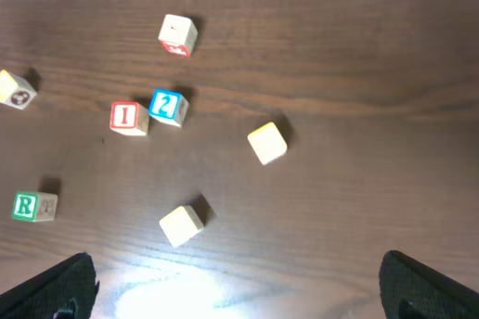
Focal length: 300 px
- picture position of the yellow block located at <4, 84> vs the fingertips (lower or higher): higher
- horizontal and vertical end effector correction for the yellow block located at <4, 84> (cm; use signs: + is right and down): [-27, -1]
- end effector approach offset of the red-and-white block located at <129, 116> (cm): 24
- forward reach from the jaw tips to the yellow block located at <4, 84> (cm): 29
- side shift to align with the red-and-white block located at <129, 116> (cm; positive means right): -11
